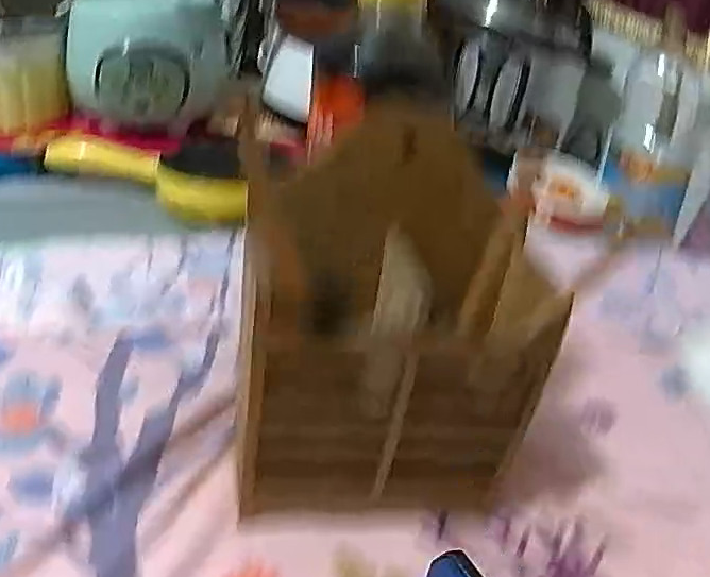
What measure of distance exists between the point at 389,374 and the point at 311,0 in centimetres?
73.3

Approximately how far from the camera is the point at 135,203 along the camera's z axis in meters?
0.653

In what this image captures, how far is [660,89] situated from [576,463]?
0.535 m

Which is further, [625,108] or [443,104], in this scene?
[625,108]

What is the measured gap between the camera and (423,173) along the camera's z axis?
309mm

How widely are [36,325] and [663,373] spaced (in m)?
0.498

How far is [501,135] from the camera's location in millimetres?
880

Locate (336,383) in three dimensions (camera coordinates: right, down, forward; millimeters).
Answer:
(-8, 40, 281)

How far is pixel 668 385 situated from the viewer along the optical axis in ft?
1.635

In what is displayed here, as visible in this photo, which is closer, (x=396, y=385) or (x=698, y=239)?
(x=396, y=385)

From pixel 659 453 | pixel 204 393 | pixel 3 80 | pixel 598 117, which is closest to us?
pixel 204 393

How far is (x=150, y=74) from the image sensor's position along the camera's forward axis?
74.5 centimetres

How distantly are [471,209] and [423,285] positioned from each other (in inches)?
2.52

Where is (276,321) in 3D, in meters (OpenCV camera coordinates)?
(-0.031, 0.013, 0.262)

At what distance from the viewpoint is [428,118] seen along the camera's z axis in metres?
0.298

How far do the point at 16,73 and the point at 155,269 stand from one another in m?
0.448

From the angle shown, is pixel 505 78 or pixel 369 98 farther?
pixel 505 78

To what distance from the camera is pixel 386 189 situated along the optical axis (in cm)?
30.8

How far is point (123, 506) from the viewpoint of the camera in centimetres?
29.5

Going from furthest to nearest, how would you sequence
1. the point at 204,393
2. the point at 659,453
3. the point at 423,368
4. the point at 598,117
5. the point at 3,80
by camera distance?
the point at 598,117
the point at 3,80
the point at 659,453
the point at 204,393
the point at 423,368

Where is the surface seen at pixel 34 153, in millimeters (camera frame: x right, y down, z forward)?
(-387, -180, 735)

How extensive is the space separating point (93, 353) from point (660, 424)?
0.412 metres

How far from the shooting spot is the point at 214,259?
0.526 m
